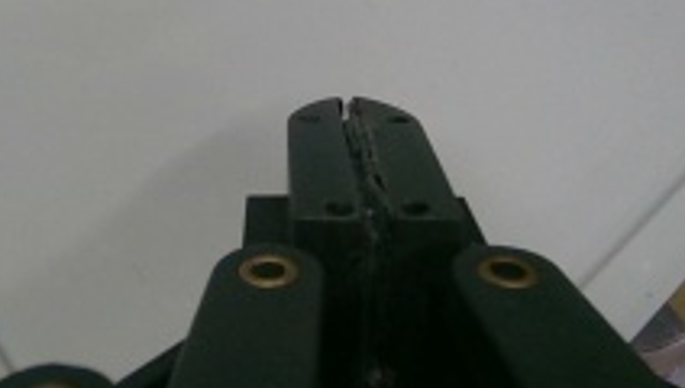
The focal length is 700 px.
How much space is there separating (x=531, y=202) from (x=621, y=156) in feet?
0.064

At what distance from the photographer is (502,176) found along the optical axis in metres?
0.119

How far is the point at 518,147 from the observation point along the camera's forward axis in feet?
0.400

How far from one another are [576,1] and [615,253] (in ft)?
0.176

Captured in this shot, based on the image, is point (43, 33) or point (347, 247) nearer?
point (347, 247)

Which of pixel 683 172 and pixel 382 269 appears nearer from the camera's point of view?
pixel 382 269

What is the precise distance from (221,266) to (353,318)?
0.017 meters

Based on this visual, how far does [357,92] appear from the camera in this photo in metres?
0.123

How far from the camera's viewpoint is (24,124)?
0.366ft

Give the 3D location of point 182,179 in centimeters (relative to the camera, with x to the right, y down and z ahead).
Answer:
(-2.6, -0.2, 11.1)

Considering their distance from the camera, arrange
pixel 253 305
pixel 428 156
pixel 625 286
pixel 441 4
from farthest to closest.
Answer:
pixel 441 4 → pixel 625 286 → pixel 428 156 → pixel 253 305

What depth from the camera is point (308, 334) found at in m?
0.062

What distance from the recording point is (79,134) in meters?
0.112

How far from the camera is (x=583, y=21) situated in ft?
0.449

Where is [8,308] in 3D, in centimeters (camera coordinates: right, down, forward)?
(-4.8, 1.6, 9.8)

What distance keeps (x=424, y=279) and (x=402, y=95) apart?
0.053 meters

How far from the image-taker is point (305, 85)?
122mm

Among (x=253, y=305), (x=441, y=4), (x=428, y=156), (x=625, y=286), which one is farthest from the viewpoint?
(x=441, y=4)

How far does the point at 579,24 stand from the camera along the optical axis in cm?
13.6

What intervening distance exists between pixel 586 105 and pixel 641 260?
30mm

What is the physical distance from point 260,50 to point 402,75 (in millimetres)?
26

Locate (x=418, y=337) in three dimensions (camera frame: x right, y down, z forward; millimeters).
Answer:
(8, 16, 80)

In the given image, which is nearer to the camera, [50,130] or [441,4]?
[50,130]
